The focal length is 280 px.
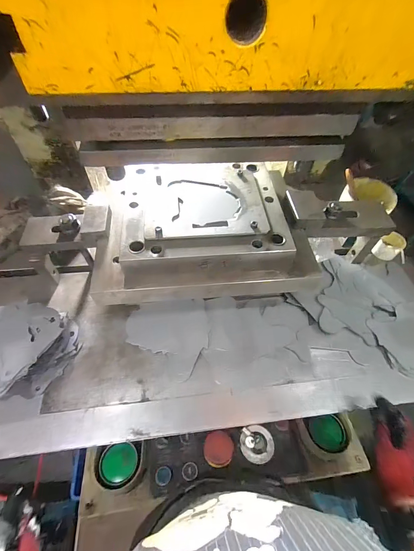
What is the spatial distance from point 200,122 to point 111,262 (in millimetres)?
330

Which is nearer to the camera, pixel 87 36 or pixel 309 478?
pixel 87 36

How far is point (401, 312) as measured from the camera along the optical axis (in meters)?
0.647

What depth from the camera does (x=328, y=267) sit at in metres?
0.711

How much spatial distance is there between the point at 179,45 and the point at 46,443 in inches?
23.87

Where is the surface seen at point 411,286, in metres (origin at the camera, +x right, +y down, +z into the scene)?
(0.515, 0.029, 0.697)

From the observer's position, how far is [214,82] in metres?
0.185

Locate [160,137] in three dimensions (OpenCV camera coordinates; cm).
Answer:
(-5.2, -15.5, 31.0)

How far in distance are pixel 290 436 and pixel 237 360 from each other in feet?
0.627

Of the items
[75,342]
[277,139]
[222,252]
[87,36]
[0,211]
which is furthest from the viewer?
[0,211]

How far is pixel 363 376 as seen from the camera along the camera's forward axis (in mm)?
568

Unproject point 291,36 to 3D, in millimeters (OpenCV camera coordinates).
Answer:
(52, -147, 169)

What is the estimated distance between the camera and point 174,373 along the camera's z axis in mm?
562

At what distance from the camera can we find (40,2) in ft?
0.482

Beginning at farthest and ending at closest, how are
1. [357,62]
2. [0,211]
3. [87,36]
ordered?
[0,211]
[357,62]
[87,36]

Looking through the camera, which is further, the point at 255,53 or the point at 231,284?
the point at 231,284

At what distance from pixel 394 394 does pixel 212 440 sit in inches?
14.79

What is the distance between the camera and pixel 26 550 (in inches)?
14.84

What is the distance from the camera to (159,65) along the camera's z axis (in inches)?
6.85

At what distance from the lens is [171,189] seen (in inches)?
23.09

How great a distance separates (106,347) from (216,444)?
298mm

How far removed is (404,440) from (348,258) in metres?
0.448
